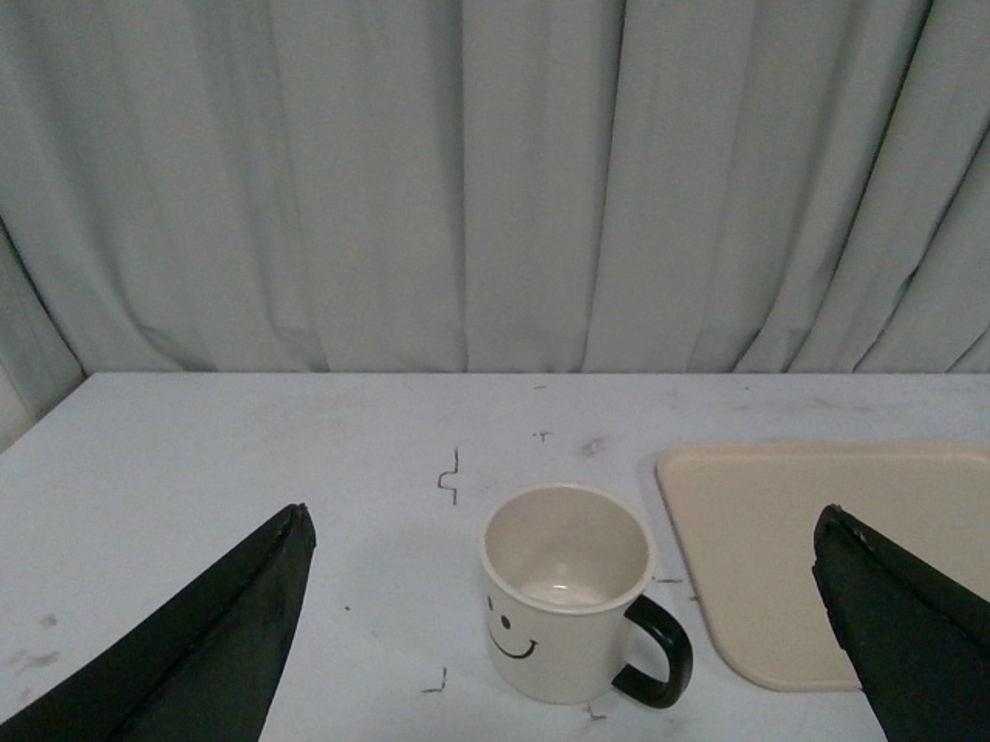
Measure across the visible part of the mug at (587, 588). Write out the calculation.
True size ≈ 11.6 cm
Edges: (587, 487), (587, 701)
Size in the image = 701 - 487 = 214 px
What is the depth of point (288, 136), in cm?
47.2
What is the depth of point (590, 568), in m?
0.394
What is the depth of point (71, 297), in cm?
56.4
